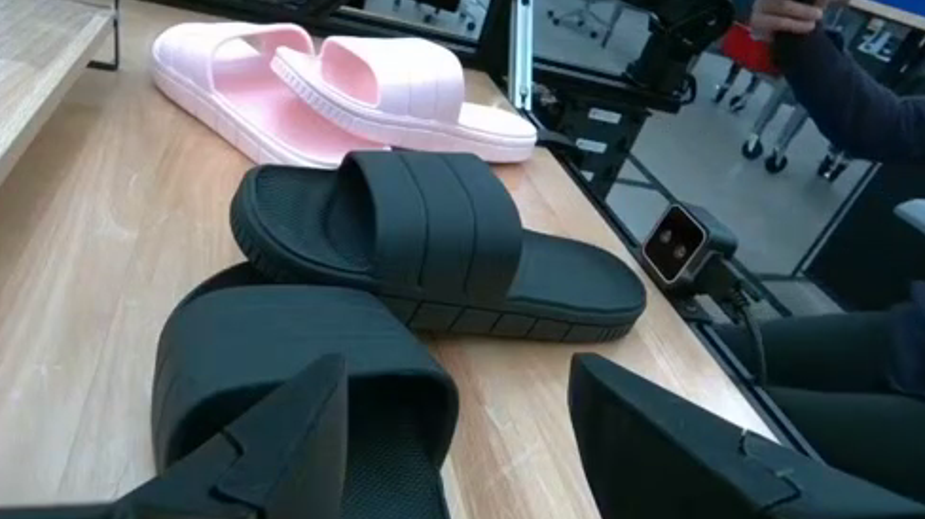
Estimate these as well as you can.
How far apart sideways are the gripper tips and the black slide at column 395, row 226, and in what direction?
left: 0.014m
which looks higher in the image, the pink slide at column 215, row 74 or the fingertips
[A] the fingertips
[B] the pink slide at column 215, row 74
B
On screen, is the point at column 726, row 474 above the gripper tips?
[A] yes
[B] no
B
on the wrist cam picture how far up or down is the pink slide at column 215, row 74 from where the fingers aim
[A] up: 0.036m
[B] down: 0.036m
A
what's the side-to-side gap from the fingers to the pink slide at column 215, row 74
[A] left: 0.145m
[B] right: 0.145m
A
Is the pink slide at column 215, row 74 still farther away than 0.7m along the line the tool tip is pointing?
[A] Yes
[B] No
B
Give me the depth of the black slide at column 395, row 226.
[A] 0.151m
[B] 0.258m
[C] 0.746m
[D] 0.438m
B
